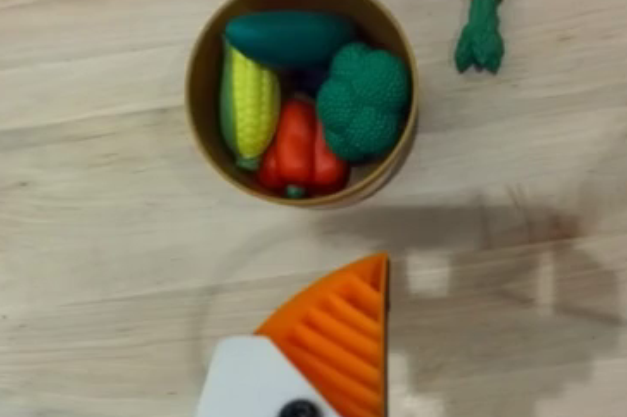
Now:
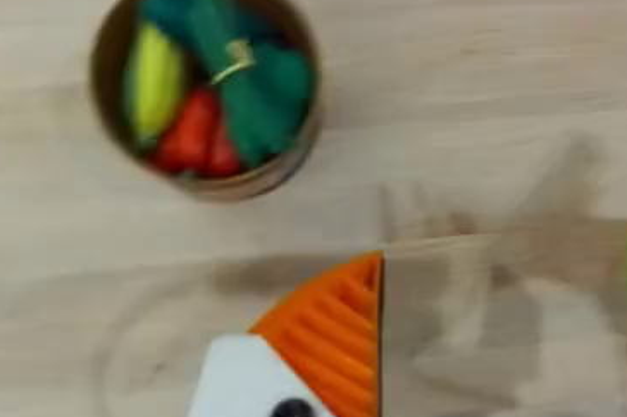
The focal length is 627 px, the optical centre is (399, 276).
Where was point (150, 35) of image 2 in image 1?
[239, 57]
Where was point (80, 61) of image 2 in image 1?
[178, 83]
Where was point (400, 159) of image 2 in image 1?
[496, 160]
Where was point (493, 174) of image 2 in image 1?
[598, 172]
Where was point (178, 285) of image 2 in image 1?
[276, 299]
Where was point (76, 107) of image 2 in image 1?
[176, 129]
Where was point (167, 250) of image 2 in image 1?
[265, 265]
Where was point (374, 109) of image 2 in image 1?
[467, 109]
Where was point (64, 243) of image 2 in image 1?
[169, 262]
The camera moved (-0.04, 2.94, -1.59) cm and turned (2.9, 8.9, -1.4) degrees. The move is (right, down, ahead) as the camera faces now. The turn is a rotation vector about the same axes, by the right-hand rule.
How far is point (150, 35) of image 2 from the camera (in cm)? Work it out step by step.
Match in image 1: (239, 57)
Lens distortion: small
With the camera's turn undone = (239, 57) rotated by (-2.9, -8.9, 1.4) degrees = (139, 76)
Disparity in y = 76 - 35 = 41 px
Pixels from centre = 76 - 276 = -200 px
Depth = (focal length × move down - pixels from centre × move ahead) / disparity = (627 × 2.94 - (-200) × (-1.59)) / 41 = (1843.38 - 318) / 41 = 1525.38 / 41 = 37.2 cm
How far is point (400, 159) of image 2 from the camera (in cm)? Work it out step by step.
Match in image 1: (496, 160)
Lens distortion: small
With the camera's turn undone = (496, 160) rotated by (-2.9, -8.9, 1.4) degrees = (400, 195)
Disparity in y = 195 - 159 = 36 px
Pixels from centre = 195 - 276 = -81 px
Depth = (focal length × move down - pixels from centre × move ahead) / disparity = (627 × 2.94 - (-81) × (-1.59)) / 36 = (1843.38 - 128.79) / 36 = 1714.59 / 36 = 47.6 cm
